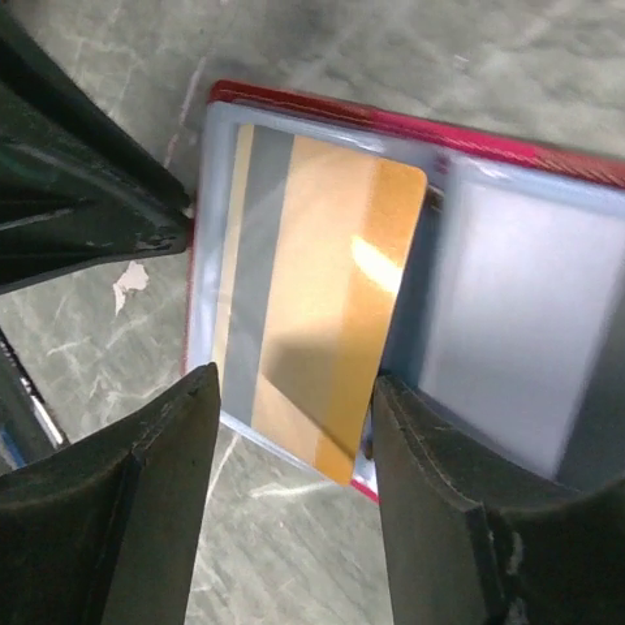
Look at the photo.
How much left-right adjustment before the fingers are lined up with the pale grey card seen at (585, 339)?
It's 6.0 cm right.

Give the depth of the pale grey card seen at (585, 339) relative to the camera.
About 11.2 cm from the camera.

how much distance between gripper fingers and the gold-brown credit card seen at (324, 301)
Something like 2.3 cm.

